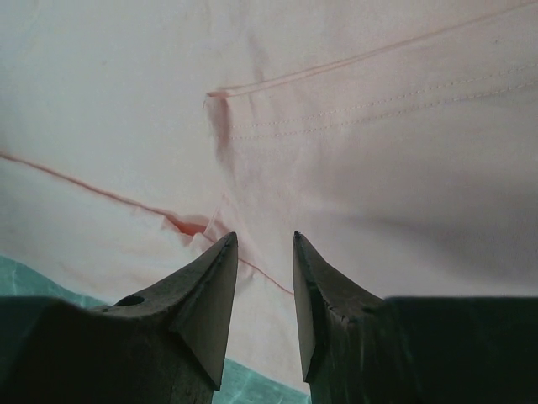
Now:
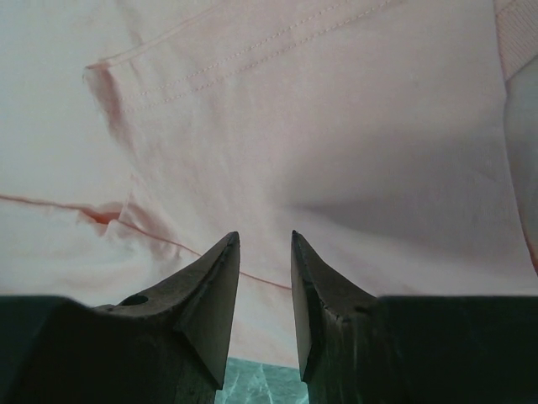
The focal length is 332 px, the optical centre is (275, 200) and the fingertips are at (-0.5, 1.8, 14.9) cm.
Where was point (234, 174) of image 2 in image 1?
[326, 213]
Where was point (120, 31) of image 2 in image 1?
[246, 67]
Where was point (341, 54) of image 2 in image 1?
[463, 123]
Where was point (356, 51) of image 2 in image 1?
[480, 124]
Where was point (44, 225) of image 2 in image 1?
[128, 223]
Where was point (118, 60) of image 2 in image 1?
[237, 92]
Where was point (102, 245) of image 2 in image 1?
[179, 252]
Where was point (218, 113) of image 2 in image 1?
[325, 155]
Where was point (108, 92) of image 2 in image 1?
[222, 119]
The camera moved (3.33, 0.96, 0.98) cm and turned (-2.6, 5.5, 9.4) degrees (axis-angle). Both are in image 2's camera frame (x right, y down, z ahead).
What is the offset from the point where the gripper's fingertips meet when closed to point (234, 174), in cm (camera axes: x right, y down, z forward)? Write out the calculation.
Same point in image 1: (326, 213)
Lens distortion: small
Corrected for the turn = (326, 213) rotated by (2.6, -5.5, -9.4) degrees = (294, 192)
Parallax in x = 294 − 234 = 60 px
Pixels from centre = 294 − 275 = 19 px
Depth = (focal length × move right − pixels from centre × move ahead) / parallax = (332 × 3.33 − 19 × 0.98) / 60 = (1105.56 − 18.62) / 60 = 1086.94 / 60 = 18.1 cm
Right of the camera = (x − centre x) × depth / focal length = (234 − 275) × 18.1 / 332 = -2.2 cm
Down from the camera = (y − centre y) × depth / focal length = (174 − 200) × 18.1 / 332 = -1.4 cm
From the fingertips = (right, down, depth) − fingertips = (-2.2, -1.4, 18.1) − (-0.5, 1.8, 14.9) = (-1.7, -3.2, 3.2) cm
Between the fingers? no
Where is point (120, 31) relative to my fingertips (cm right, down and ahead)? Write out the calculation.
Same point in image 1: (246, 67)
Lens distortion: small
Corrected for the turn = (246, 67) rotated by (2.6, -5.5, -9.4) degrees = (189, 56)
Parallax in x = 189 − 120 = 69 px
Pixels from centre = 189 − 275 = -86 px
Depth = (focal length × move right − pixels from centre × move ahead) / parallax = (332 × 3.33 − (-86) × 0.98) / 69 = (1105.56 − (-84.28)) / 69 = 1189.84 / 69 = 17.2 cm
Right of the camera ≈ -8.2 cm
Down from the camera ≈ -8.9 cm
From the fingertips = (right, down, depth) − fingertips = (-8.2, -8.9, 17.2) − (-0.5, 1.8, 14.9) = (-7.7, -10.7, 2.3) cm
Between the fingers? no
